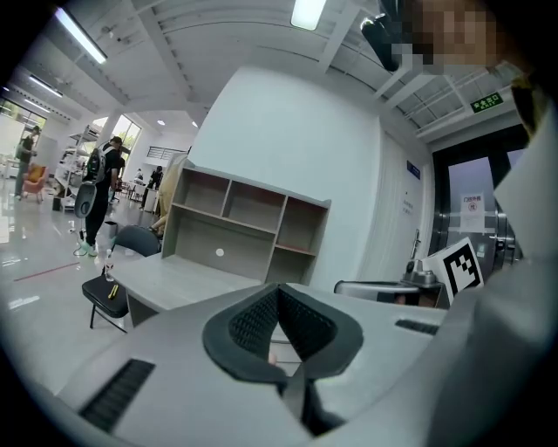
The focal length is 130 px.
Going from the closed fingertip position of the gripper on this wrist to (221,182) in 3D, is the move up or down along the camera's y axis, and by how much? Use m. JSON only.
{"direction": "up", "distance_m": 0.308}

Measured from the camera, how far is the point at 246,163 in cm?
78.7

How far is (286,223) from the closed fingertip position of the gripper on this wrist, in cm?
72.6

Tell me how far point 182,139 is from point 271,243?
5.03 metres

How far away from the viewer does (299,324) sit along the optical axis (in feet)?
0.24

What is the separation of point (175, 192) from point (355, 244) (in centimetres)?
123.5

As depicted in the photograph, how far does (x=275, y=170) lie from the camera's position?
2.667 feet

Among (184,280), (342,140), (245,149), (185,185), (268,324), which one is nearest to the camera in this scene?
(268,324)

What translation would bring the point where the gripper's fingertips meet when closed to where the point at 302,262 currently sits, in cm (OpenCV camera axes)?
(14.8, 21.6, 73.7)

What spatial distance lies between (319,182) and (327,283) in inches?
28.58

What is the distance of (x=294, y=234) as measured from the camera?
841mm

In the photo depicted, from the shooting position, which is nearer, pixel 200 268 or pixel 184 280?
pixel 184 280

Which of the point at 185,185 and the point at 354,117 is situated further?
the point at 354,117

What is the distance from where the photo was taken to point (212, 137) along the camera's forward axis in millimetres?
751

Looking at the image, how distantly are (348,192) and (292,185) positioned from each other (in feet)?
1.39

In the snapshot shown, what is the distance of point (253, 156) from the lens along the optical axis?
31.19 inches

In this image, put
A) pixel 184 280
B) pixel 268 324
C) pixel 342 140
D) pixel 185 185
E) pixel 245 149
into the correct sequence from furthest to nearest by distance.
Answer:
pixel 342 140, pixel 245 149, pixel 185 185, pixel 184 280, pixel 268 324

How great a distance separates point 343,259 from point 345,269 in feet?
0.27

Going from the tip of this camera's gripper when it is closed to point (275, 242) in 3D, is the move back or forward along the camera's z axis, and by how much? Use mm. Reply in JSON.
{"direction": "forward", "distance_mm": 575}

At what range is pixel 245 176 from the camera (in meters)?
0.79

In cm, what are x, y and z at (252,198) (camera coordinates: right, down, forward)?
(-16.4, -14.7, 80.1)

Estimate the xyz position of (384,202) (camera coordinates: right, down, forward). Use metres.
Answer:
(0.924, -0.168, 0.964)

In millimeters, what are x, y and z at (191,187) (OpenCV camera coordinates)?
(-567, -227, 746)

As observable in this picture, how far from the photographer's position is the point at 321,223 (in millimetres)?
778

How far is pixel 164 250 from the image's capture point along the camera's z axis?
2.013 ft

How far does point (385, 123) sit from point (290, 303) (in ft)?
5.90

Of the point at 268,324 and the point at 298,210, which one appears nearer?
the point at 268,324
